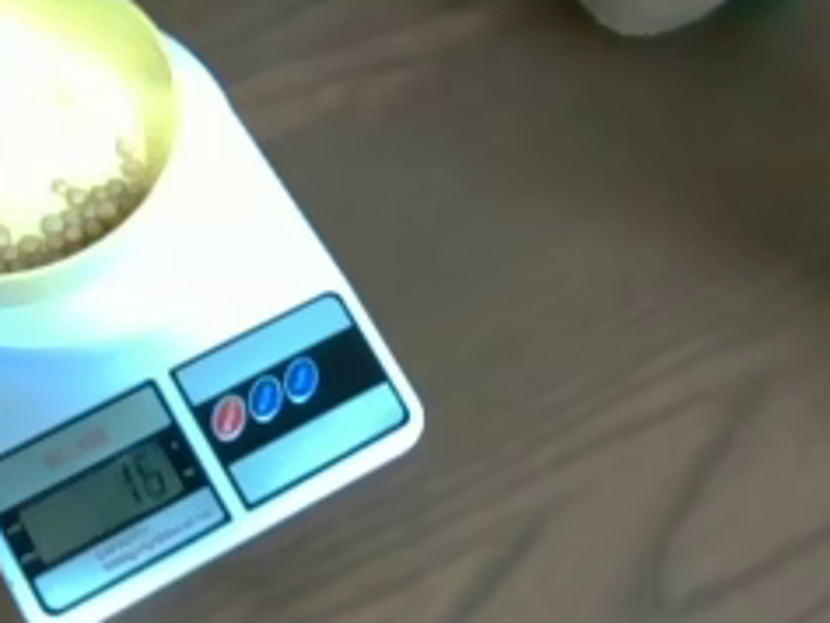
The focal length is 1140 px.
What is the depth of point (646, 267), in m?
0.448
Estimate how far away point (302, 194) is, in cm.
44.5
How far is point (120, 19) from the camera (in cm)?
37.1
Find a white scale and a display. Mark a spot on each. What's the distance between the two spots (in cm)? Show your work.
White scale: pixel (155, 407), depth ~ 38.3 cm
Display: pixel (131, 484), depth ~ 37.6 cm
Difference across the image ~ 2.6 cm
Depth difference = 38.3 - 37.6 = 0.7 cm
Distance = sqrt(difference across the image**2 + depth difference**2) = sqrt(2.6**2 + 0.7**2) = 2.7 cm
